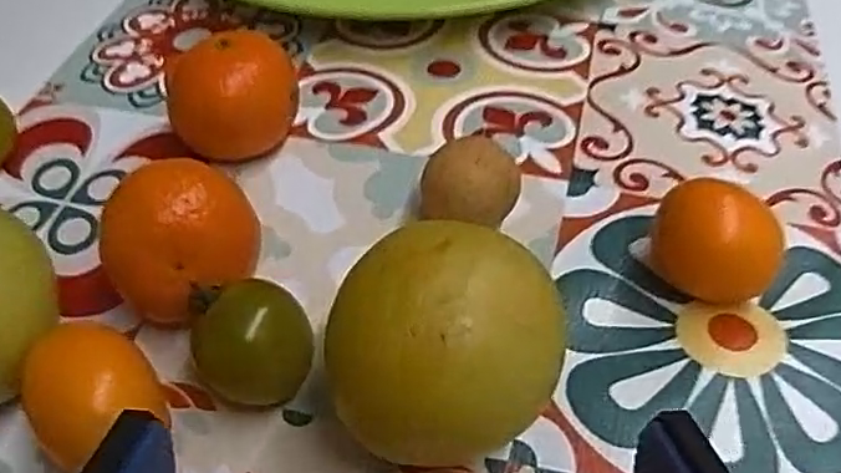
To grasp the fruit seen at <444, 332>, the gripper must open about five centimetres.
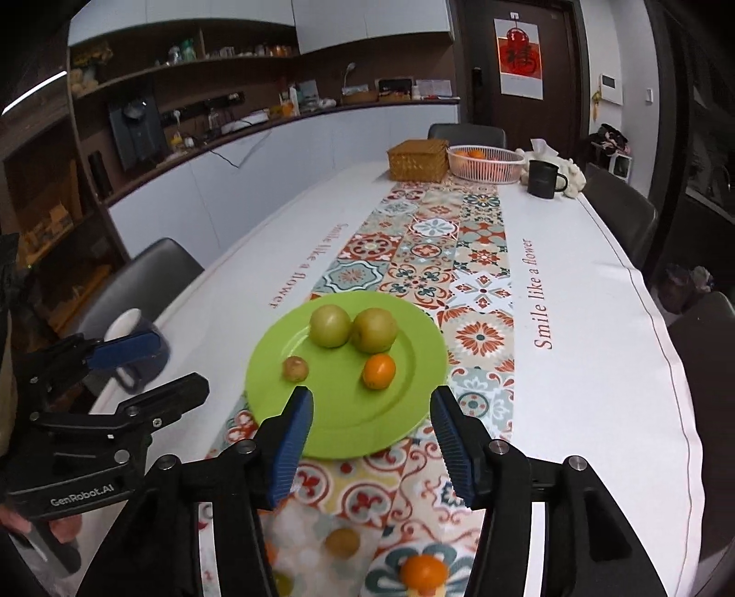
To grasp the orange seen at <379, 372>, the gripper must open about three centimetres.
